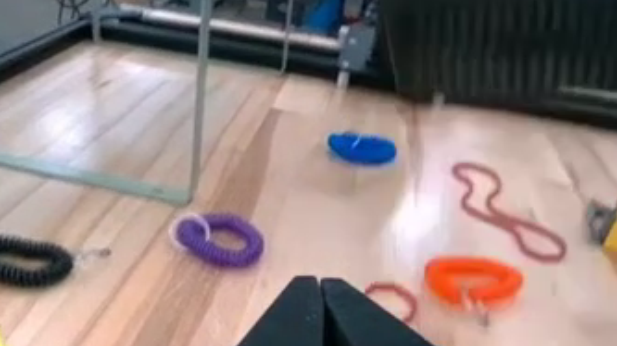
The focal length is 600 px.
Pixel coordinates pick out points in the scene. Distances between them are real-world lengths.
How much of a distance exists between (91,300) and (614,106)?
1.990ft

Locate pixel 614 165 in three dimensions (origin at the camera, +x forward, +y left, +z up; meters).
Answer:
(0.586, -0.287, 0.006)

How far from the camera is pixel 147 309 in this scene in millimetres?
306

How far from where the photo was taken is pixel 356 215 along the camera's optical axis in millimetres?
428

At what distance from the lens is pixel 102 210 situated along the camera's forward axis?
1.258 feet

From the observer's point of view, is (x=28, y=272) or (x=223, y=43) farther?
(x=223, y=43)

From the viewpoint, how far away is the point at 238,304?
1.056 feet

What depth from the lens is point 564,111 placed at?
676 mm

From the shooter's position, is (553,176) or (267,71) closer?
(553,176)

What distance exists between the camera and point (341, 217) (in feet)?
1.385

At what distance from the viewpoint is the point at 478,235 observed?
16.81 inches

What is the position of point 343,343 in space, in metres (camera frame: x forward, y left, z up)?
(0.082, -0.005, -0.023)

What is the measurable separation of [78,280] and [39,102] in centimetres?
26.3

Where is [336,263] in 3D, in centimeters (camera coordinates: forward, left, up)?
(37.0, -1.6, -5.6)

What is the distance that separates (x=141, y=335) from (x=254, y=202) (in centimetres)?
15.4

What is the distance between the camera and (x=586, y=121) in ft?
2.221

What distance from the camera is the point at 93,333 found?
28.4cm

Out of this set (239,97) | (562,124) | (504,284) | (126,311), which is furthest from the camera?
(562,124)

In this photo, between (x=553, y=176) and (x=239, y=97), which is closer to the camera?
(x=553, y=176)

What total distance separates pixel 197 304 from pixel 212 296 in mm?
11

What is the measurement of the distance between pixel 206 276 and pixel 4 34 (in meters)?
3.029

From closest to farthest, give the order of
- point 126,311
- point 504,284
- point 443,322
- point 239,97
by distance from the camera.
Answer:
point 126,311, point 443,322, point 504,284, point 239,97

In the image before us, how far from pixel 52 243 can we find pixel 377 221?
21.5 centimetres
